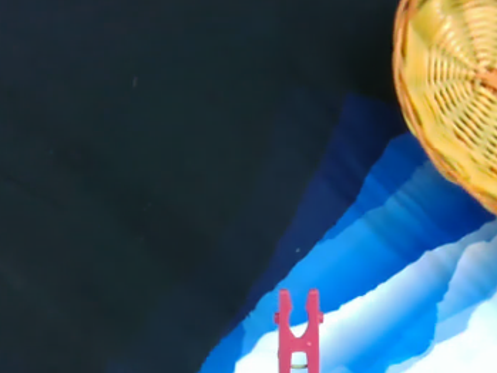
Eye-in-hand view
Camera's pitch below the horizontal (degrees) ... 85°
